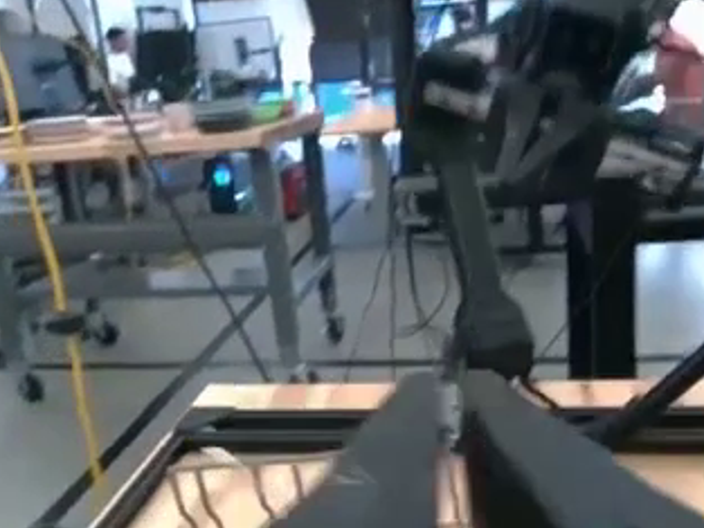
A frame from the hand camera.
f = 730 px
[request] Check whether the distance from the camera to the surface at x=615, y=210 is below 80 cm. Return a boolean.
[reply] False
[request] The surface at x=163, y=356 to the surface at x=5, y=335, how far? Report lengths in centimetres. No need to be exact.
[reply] 63 cm.
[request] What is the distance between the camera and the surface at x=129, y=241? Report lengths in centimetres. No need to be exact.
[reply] 263 cm.
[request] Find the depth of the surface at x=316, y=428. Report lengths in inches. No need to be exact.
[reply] 35 in.
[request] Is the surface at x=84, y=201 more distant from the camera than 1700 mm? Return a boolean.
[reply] True
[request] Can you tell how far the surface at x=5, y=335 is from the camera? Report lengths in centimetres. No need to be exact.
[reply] 296 cm.
